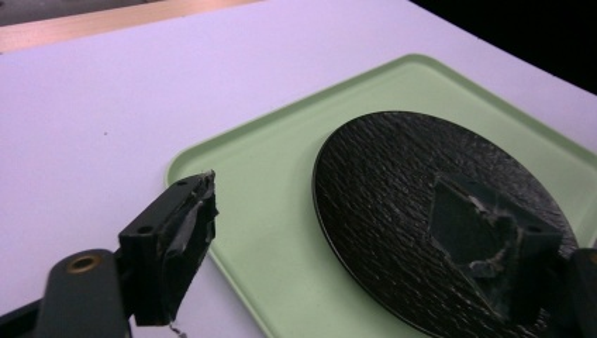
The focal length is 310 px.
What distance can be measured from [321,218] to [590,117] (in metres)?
0.424

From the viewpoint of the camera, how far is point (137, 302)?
0.066 m

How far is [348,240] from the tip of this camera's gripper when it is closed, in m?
0.110

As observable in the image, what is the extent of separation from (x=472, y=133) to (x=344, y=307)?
223 millimetres

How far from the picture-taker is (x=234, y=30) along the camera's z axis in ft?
1.302

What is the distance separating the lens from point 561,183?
0.303 metres

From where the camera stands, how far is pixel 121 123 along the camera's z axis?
0.265 m

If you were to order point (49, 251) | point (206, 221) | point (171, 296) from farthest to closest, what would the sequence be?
point (49, 251), point (206, 221), point (171, 296)

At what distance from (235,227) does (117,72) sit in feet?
0.705

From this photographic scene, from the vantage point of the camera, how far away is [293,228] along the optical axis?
8.82 inches

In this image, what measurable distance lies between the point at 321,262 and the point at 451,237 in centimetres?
13.3

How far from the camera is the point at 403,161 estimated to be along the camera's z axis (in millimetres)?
272

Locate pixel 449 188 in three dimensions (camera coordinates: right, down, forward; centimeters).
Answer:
(4.5, 0.6, 8.9)

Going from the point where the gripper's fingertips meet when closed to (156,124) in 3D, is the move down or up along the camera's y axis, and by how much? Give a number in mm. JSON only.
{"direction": "up", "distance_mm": 46}

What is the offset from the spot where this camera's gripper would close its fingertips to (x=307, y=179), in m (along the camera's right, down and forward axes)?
(-0.002, 0.003, 0.143)

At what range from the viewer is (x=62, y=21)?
0.382 m

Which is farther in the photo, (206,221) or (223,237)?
(223,237)

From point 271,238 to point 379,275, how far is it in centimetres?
7.7

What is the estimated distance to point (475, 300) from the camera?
197 mm

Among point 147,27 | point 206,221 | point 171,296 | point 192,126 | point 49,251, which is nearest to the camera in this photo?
point 171,296

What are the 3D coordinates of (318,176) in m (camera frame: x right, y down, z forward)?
(0.017, 0.007, 0.239)

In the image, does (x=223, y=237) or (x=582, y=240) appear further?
(x=582, y=240)

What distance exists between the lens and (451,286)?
0.660ft

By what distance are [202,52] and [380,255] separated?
0.294m

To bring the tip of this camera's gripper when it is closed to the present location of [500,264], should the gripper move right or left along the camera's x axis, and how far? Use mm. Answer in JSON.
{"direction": "right", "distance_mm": 36}

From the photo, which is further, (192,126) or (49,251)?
(192,126)

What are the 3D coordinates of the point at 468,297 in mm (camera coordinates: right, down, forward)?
(112, 85, 198)
